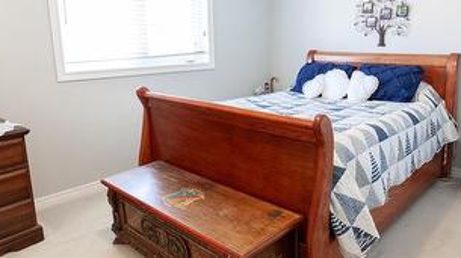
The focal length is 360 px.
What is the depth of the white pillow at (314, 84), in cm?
352.0
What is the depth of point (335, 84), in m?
3.412
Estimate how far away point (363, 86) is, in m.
3.232
